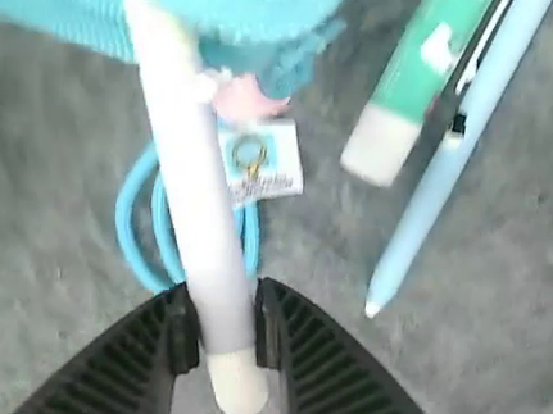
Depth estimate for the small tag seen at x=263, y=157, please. I'd say 207 mm.
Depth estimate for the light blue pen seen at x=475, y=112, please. I'd say 195 mm.
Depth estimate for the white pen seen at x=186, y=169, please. I'd say 122 mm.
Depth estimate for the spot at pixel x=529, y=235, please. I'd say 222 mm.
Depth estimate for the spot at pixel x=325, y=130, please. I'd say 207 mm.
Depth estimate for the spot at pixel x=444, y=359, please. I'd say 236 mm.
